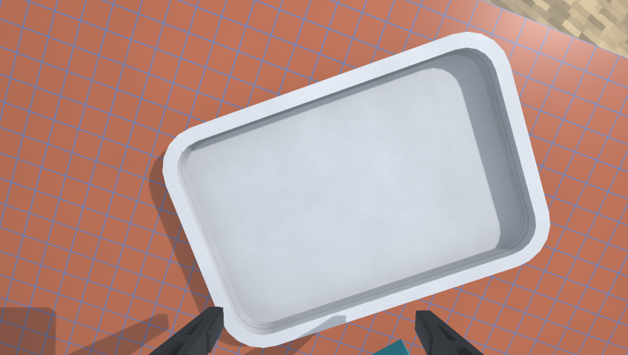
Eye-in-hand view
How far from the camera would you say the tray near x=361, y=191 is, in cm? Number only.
15.3

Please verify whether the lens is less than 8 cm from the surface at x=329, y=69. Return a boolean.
False

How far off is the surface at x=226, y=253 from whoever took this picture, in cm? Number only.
15.7

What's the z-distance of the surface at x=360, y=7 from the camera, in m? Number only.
0.146

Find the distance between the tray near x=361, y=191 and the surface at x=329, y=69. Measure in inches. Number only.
2.5

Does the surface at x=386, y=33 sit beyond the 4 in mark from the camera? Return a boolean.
True

